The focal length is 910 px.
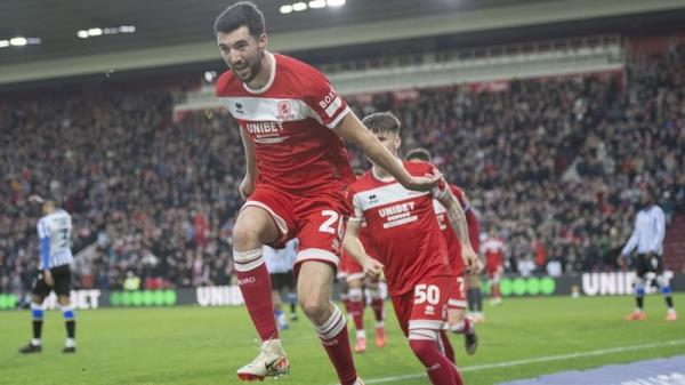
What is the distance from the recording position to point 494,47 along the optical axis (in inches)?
1582

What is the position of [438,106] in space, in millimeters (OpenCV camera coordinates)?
(4115, -3653, 38844)

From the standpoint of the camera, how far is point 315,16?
35.2m

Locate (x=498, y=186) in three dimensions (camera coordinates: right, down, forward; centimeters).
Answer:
(574, -21, 3356)

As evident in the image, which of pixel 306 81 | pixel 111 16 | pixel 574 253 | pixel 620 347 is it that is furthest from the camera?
pixel 111 16

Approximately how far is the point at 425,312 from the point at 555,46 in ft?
115

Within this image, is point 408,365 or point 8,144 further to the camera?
point 8,144

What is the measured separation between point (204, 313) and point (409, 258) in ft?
60.3

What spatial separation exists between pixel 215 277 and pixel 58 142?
1674 cm

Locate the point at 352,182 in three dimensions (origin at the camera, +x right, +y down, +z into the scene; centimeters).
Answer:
(7, -7, 645)

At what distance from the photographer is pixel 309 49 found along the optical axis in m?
38.0

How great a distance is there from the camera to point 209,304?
101 feet

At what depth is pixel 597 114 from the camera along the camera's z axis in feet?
115

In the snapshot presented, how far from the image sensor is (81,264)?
36062 millimetres

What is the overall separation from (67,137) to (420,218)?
39814 millimetres

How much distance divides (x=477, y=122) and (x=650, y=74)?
22.9ft

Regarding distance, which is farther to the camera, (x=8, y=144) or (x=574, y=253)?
(x=8, y=144)

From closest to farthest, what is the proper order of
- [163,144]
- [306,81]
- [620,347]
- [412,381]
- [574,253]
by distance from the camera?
[306,81]
[412,381]
[620,347]
[574,253]
[163,144]

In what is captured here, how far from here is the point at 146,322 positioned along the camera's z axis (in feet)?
72.7

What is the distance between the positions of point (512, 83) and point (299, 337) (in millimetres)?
24445

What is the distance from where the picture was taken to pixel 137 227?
37.6 metres

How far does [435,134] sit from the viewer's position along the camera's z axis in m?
37.3

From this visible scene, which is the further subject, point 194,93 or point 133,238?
point 194,93
